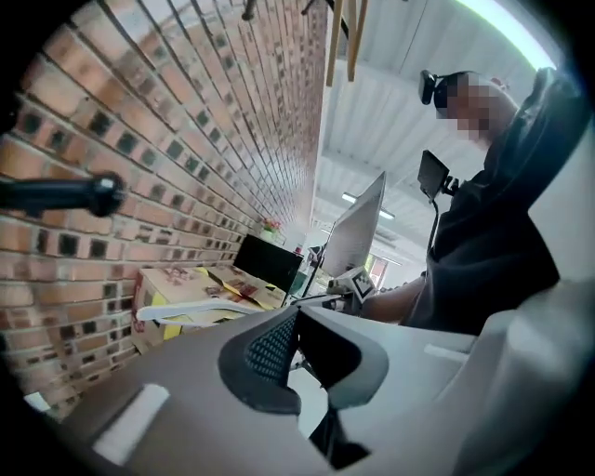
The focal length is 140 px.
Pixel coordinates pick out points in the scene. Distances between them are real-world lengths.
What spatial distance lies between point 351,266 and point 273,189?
788 mm

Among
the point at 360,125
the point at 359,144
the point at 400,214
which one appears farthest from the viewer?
the point at 400,214

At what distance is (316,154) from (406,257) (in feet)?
15.047

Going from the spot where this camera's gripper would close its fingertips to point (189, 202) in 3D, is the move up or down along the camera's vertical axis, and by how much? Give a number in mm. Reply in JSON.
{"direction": "up", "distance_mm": 176}

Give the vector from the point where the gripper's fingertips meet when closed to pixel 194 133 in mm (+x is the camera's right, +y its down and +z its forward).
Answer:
(-306, -359, 185)

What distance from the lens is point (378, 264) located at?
437.2cm

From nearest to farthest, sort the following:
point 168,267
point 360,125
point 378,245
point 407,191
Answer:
point 168,267, point 360,125, point 407,191, point 378,245

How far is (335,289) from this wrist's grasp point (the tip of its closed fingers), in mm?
225

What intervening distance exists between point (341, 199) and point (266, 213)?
334.0cm

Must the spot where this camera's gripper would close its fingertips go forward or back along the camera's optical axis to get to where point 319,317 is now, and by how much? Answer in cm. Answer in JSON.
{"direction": "back", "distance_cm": 2.1}

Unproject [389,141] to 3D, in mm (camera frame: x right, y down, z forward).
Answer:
(1305, -1384, 1559)

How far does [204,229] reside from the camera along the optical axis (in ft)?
1.724

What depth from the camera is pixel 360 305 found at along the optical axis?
26.6 centimetres

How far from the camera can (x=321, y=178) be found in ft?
10.982

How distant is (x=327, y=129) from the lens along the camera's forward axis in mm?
1869

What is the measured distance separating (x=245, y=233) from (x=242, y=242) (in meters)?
0.062

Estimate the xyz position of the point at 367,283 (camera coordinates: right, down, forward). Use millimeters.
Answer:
(161, 103, 295)

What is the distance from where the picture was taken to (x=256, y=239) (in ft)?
2.941

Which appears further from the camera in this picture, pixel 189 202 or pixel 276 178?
pixel 276 178

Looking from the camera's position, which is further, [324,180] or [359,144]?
[324,180]

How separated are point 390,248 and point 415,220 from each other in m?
1.422

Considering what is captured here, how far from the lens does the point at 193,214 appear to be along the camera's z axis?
0.437 metres

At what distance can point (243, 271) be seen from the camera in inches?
33.73

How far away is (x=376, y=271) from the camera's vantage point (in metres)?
4.373

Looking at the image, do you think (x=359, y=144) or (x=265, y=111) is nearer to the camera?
(x=265, y=111)

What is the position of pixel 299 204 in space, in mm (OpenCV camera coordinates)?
(35, -566, 2266)

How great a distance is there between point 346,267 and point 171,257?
2.979 feet
